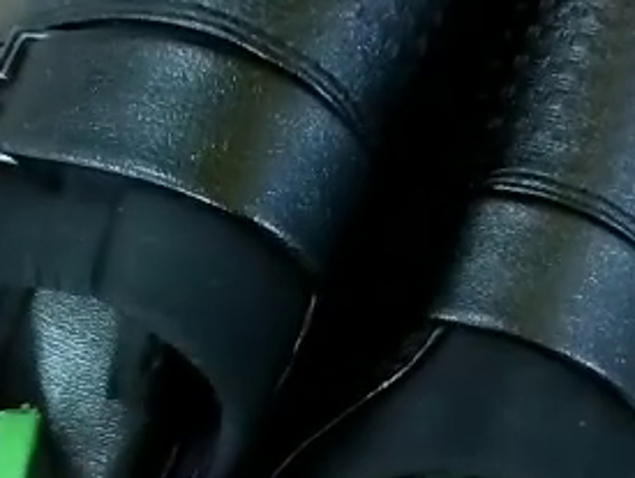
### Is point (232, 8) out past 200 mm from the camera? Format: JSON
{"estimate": false}

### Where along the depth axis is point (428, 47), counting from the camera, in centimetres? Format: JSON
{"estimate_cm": 13.2}

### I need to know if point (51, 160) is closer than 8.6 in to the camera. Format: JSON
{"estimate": true}

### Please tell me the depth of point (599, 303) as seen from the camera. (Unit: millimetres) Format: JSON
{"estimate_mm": 116}

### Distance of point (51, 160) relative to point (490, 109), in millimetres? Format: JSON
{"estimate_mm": 68}

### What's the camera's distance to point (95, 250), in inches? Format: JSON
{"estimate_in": 4.3}

